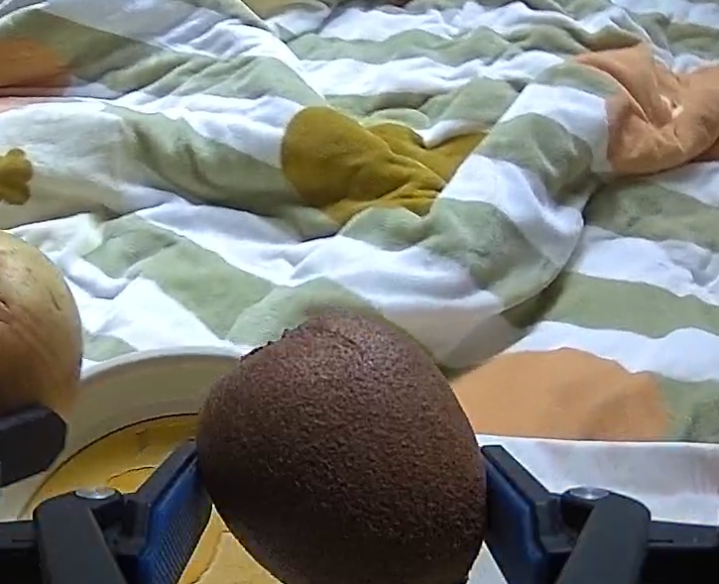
Would you say the bed at pixel [426, 91] lies more than 1.8m from where the camera is?
=> no
depth from camera for the kiwi at pixel [342, 463]
A rough figure will do. Tell me briefly.
=> I'd estimate 0.11m.
Quick one: depth of the spot at pixel [85, 114]? A rough figure will do. Tell me briefly.
=> Close to 0.70m.
Which one is closer to the lens, the spot at pixel [489, 502] or the spot at pixel [230, 336], in this image? Tell me briefly.
=> The spot at pixel [489, 502] is nearer.
Distance of the spot at pixel [242, 290] from the lens? A rough figure will do. Tell me briefly.
=> 0.60m from the camera.
